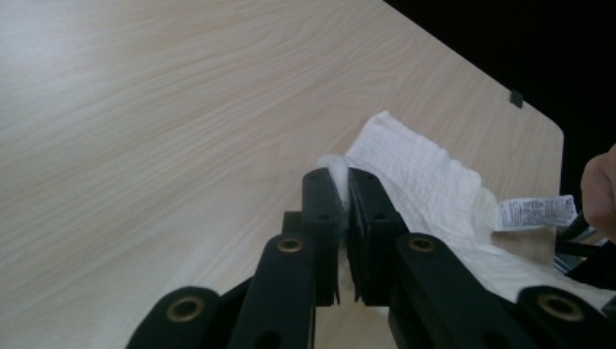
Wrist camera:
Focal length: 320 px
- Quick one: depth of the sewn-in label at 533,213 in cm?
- Maybe 28.6 centimeters.
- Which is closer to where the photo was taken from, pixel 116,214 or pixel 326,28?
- Pixel 116,214 is nearer the lens.
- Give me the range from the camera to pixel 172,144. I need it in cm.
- Pixel 172,144 sits about 22.7 centimeters away.
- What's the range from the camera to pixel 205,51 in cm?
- Maybe 29.8 centimeters.
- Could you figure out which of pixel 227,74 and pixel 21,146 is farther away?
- Pixel 227,74 sits farther back.
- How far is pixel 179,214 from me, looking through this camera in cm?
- It's 19.9 centimeters away.
